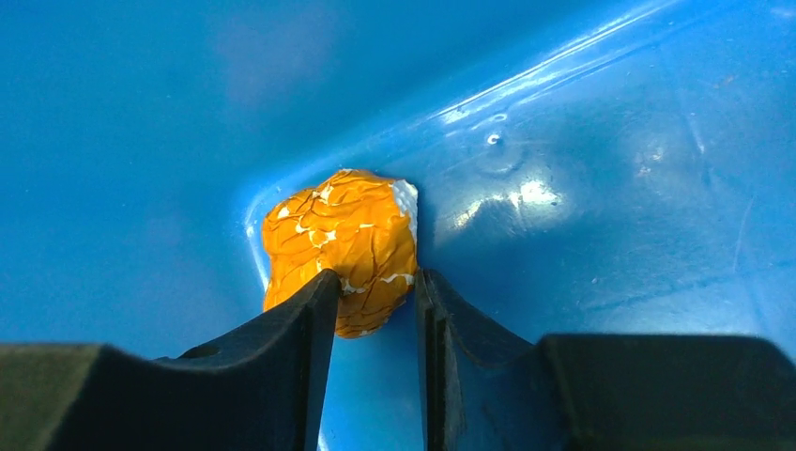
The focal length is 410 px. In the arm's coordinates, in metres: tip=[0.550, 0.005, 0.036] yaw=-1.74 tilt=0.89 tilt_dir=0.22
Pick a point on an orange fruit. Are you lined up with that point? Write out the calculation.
Orange fruit: pixel (341, 227)
Where the gripper would land, going straight down: (376, 276)
Error right in the picture ≈ -0.010 m
Error up in the picture ≈ 0.019 m
Picture right, in the arm's axes = (cos(yaw), sin(yaw)) = (cos(-1.74), sin(-1.74)) = (-0.168, -0.986)
Picture up, in the arm's axes = (-sin(yaw), cos(yaw)) = (0.986, -0.168)
Move = error right * picture right + error up * picture up = -0.010 * (-0.168, -0.986) + 0.019 * (0.986, -0.168) = (0.020, 0.007) m
Target = tip + move = (0.550, 0.005) + (0.020, 0.007) = (0.570, 0.012) m
Distance to move = sqrt(0.020^2 + 0.007^2) = 0.021 m
Lined up (within 0.02 m)? 0.021 >= 0.02, so no
